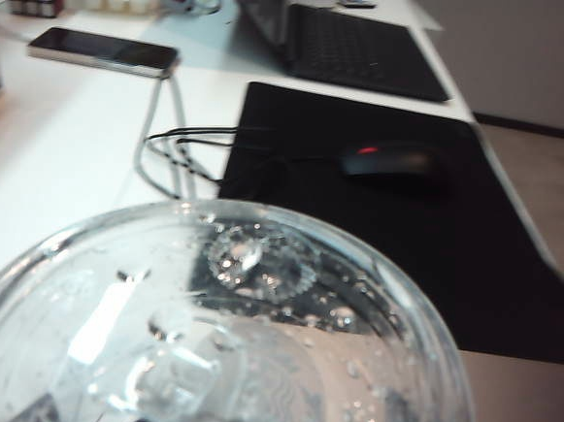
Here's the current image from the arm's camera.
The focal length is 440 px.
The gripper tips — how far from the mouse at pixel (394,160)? About 13.8 in from the mouse at pixel (394,160).
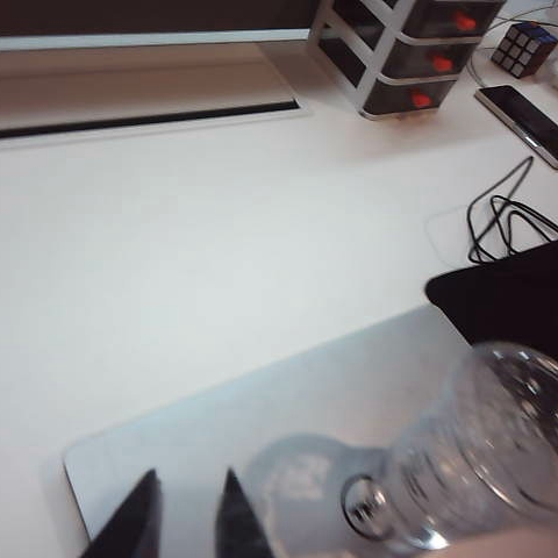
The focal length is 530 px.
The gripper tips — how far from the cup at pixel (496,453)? About 7.6 in from the cup at pixel (496,453).
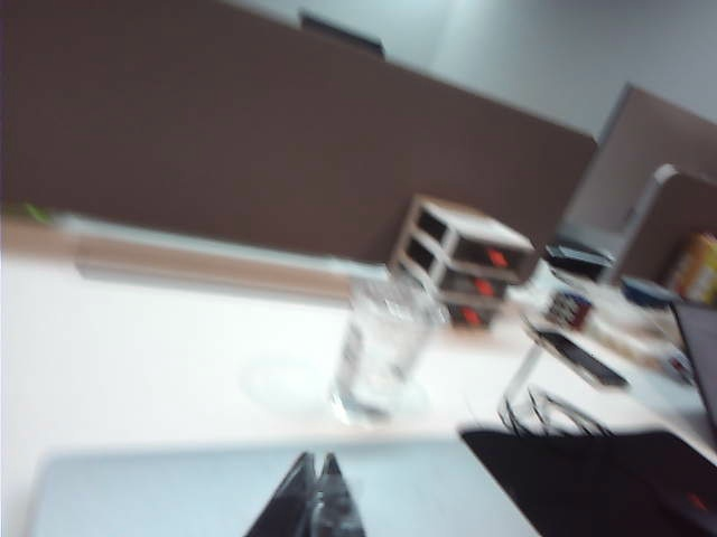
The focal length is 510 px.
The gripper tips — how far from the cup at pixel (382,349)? About 13.5 in from the cup at pixel (382,349).
